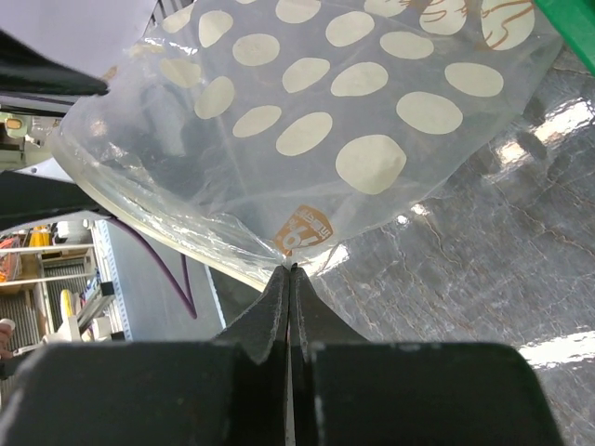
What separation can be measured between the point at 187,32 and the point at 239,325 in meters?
0.225

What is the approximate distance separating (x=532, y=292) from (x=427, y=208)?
0.083 m

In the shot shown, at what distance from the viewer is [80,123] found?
208 mm

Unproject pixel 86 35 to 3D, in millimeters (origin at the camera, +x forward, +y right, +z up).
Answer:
(556, -323, 291)

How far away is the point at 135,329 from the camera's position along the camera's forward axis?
2.275ft

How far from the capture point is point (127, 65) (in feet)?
0.769

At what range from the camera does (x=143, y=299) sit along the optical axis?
0.652 m

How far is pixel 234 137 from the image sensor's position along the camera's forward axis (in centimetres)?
20.3

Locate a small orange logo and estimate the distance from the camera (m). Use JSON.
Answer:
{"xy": [305, 232], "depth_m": 0.163}

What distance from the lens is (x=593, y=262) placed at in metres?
0.193

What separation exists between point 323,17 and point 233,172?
12.1 cm

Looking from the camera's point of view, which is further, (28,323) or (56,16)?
(28,323)

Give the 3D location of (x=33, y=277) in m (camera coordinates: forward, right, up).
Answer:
(3.111, -2.265, -0.463)

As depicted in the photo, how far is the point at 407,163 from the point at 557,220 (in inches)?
3.69

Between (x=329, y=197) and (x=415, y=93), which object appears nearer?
(x=329, y=197)

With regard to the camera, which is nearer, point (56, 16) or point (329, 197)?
point (329, 197)

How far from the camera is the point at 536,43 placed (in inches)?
7.85

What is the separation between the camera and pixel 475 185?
234mm
